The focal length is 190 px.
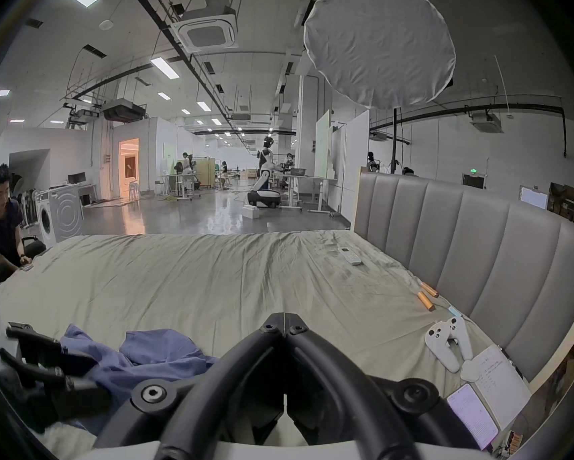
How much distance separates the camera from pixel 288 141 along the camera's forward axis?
673.9cm

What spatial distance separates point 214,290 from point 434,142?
806.3cm

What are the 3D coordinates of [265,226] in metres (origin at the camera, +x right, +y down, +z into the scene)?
(-0.320, -0.058, 2.851)

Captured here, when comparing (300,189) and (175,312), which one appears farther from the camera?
(300,189)

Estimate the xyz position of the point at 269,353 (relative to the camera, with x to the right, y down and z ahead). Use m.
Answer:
(-0.008, 0.056, 0.075)

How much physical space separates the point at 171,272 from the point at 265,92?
7.867 m

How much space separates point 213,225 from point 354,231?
7.902ft

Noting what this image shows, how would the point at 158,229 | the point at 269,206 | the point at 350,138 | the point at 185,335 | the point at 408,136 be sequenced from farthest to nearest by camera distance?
the point at 408,136
the point at 269,206
the point at 350,138
the point at 158,229
the point at 185,335

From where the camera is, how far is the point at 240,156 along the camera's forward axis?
21.483 ft

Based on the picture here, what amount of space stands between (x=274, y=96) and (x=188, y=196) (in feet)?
16.300

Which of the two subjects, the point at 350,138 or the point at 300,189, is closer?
the point at 350,138

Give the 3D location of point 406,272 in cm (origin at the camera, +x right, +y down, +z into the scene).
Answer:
(43.9, 15.3, 60.2)

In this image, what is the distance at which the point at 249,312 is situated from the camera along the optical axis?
430 millimetres

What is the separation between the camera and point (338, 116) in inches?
233.75

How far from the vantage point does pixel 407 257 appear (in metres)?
0.631

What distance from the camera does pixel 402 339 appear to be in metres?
0.333

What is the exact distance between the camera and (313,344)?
7.4 cm

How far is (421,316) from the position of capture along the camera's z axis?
0.394 metres

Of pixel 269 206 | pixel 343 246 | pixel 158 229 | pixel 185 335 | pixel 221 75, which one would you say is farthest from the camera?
pixel 221 75

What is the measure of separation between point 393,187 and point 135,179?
7.949 meters

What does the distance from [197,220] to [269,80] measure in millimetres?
5880

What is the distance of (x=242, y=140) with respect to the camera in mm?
6481

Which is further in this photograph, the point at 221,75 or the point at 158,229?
the point at 221,75
